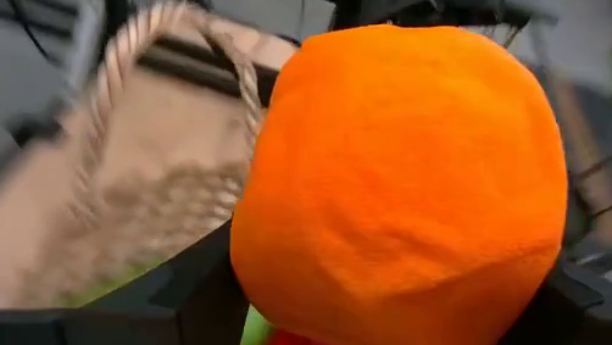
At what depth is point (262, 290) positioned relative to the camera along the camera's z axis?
0.077 metres

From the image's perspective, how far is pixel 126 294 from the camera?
6.3 centimetres

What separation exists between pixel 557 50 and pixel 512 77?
342.8 centimetres

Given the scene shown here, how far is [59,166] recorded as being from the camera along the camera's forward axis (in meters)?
0.478

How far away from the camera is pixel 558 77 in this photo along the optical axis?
2.586 metres

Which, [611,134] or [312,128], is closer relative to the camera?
[312,128]

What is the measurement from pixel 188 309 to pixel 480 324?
52 millimetres

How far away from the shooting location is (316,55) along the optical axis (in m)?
0.080

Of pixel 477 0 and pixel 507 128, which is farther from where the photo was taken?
pixel 477 0

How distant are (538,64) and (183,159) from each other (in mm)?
2828

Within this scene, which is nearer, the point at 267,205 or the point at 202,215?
the point at 267,205

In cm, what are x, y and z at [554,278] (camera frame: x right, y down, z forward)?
(4.3, 1.8, 6.7)

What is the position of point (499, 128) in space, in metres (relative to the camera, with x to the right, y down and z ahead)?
(0.033, -0.008, 0.066)

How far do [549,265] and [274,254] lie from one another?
0.159ft

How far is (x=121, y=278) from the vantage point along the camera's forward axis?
0.348 m

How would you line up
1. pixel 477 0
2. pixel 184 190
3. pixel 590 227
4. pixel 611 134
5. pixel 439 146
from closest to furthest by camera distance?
pixel 439 146 < pixel 184 190 < pixel 477 0 < pixel 590 227 < pixel 611 134

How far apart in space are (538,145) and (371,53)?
0.112 ft

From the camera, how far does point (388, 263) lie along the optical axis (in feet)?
0.221

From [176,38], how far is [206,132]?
19.5 cm

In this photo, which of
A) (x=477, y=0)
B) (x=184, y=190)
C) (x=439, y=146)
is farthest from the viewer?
(x=477, y=0)

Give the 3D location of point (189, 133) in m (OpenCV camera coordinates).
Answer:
(-0.162, -0.055, 0.552)

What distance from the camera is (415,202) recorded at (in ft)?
0.219

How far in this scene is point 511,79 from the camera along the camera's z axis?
0.070 m
